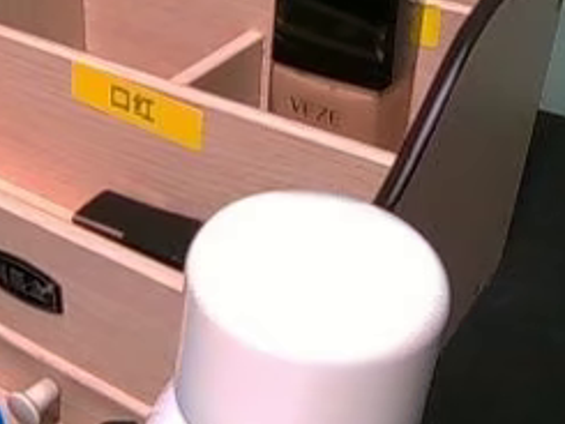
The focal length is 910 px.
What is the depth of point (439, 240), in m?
0.267
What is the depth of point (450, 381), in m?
0.309
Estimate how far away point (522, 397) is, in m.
0.303
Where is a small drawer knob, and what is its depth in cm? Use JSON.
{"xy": [31, 406], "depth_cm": 26.4}
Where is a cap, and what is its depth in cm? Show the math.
Pixel: (314, 293)
Endpoints: (185, 326), (438, 352)
Span in pixels = √((438 - 185)² + (352 - 326)²) = 254 px
Actual span ≈ 3.1 cm
Depth = focal length × actual span / span in pixels = 910 × 3.1 / 254 = 11.1 cm
